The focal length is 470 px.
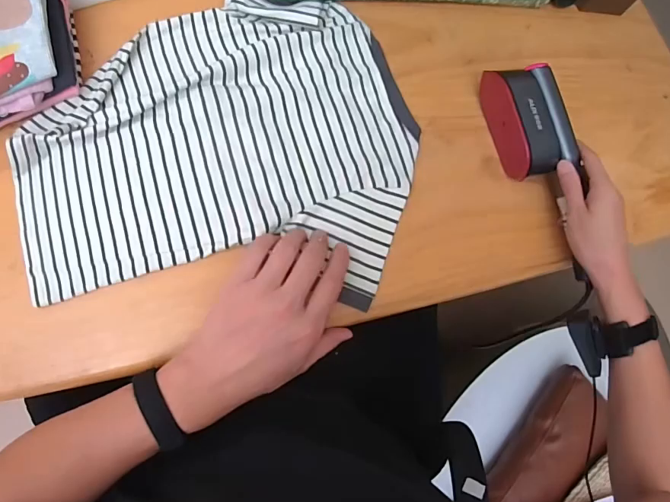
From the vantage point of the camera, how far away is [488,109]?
1.618 feet

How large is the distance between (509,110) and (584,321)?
23.3 cm

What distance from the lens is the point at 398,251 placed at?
46.0cm

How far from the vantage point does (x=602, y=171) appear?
43.9 cm

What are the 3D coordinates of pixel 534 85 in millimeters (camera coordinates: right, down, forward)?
(217, -178, 450)

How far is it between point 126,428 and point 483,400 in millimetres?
730

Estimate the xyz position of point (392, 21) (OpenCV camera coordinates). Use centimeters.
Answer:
(7.7, -27.4, 51.2)

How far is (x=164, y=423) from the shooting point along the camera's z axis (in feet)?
1.102

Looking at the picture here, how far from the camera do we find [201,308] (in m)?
0.402

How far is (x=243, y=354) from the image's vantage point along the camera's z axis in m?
0.351

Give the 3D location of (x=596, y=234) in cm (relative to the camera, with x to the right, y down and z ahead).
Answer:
(26.3, -2.2, 41.7)

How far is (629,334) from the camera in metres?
0.391

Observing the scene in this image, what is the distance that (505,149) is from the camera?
1.572 ft

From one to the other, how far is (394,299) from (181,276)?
0.203 m

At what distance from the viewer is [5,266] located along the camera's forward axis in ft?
1.214
